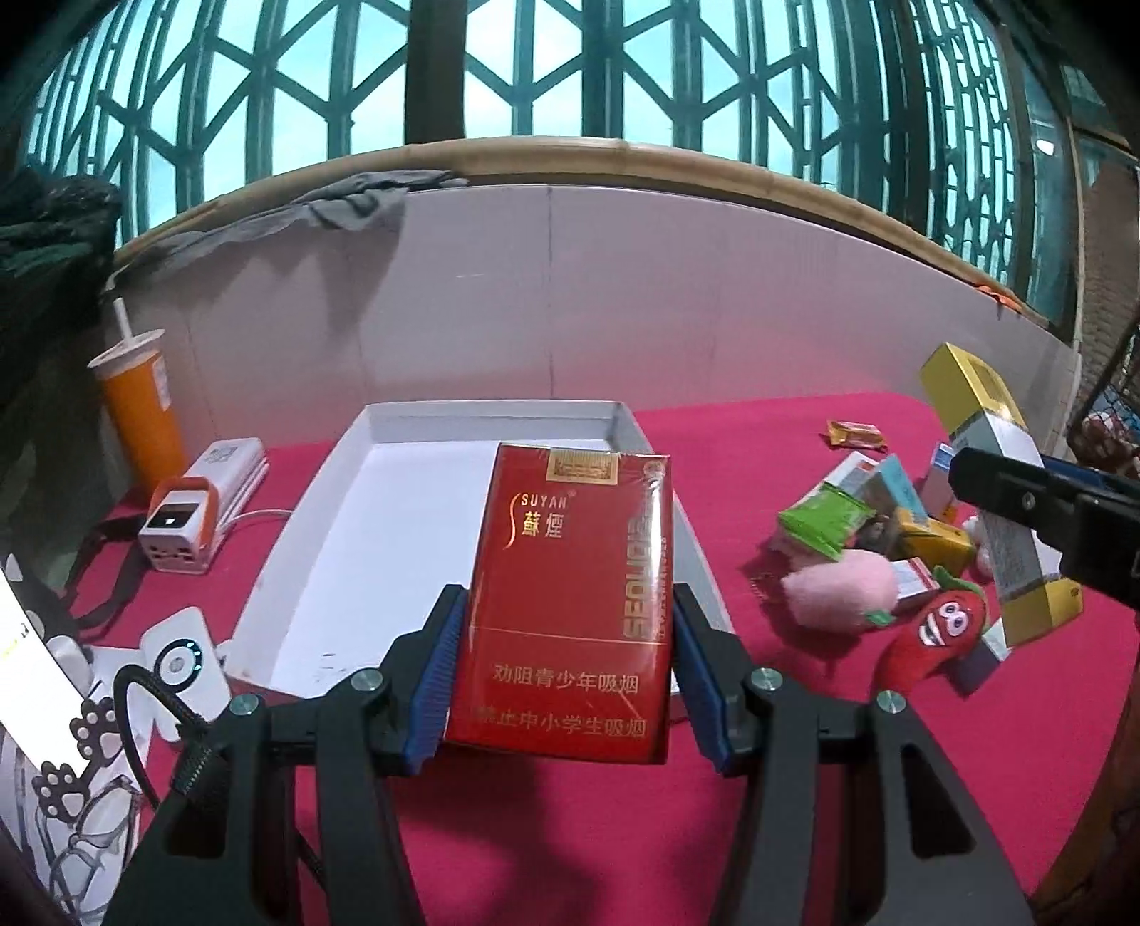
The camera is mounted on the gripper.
For the red cigarette pack to get to the shallow white cardboard tray at column 400, row 499, it must be dragged across the image to the left.
toward the shallow white cardboard tray at column 400, row 499, the camera-relative depth direction for the red cigarette pack: farther
